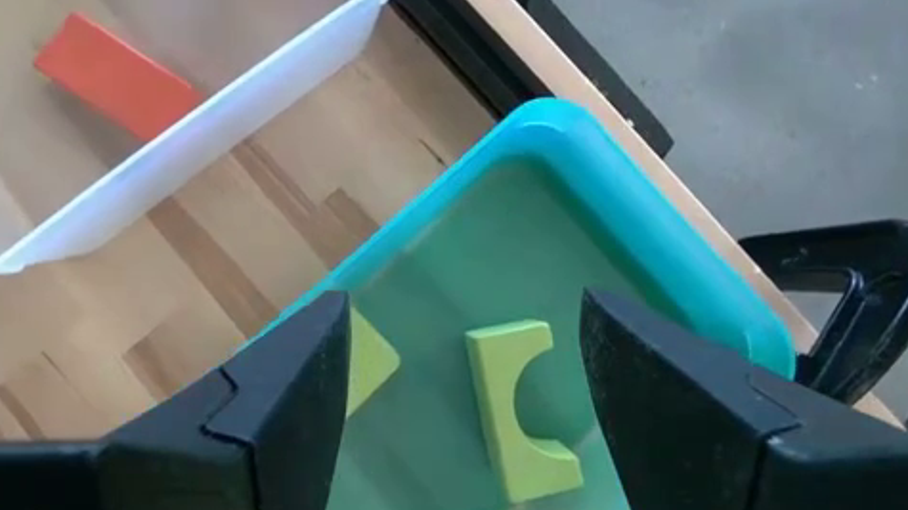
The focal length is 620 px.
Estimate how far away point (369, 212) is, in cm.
26.9
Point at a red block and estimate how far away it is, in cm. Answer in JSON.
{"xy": [88, 62], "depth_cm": 25.1}
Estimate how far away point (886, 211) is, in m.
1.18
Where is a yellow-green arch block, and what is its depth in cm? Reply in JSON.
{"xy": [536, 463], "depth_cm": 23.0}
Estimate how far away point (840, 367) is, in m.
0.23
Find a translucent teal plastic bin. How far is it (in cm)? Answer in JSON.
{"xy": [543, 222], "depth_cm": 26.8}
